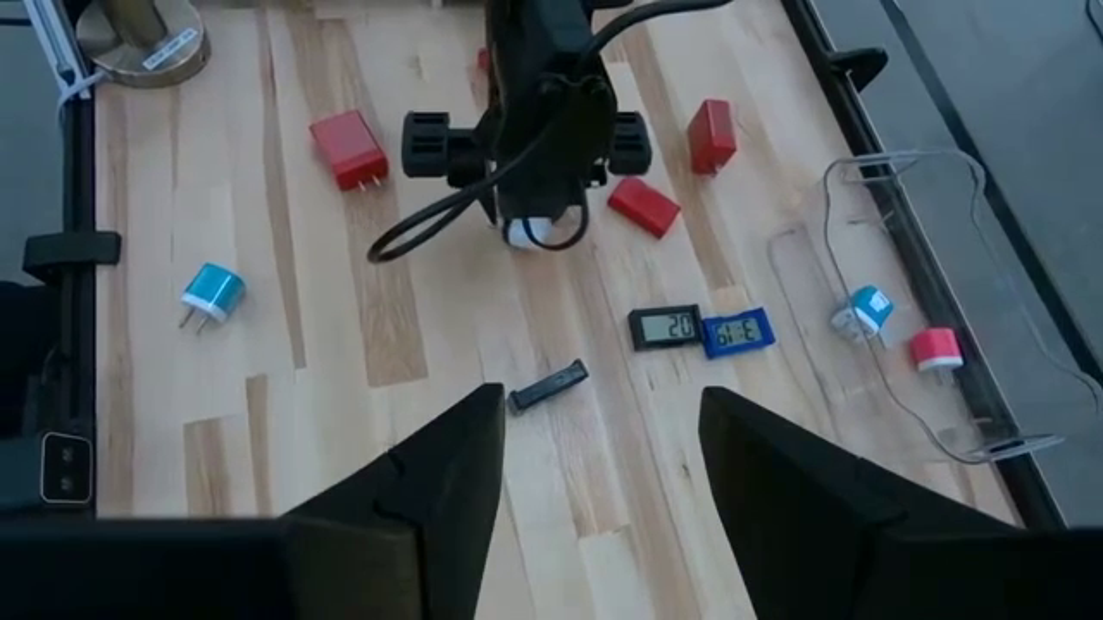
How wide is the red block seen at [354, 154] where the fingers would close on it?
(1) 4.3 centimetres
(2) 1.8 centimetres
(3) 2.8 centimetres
(1)

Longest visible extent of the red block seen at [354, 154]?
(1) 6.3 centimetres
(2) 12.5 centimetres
(1)

